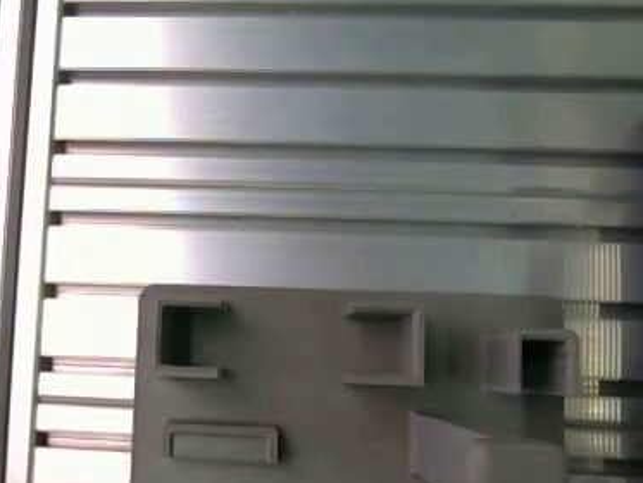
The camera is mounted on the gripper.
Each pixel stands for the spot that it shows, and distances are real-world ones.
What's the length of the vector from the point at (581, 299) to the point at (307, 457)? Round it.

I get 16 cm.

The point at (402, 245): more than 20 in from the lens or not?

No.

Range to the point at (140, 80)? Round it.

That's 37 cm.

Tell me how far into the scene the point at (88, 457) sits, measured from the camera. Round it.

34 cm.

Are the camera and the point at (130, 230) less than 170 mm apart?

No.

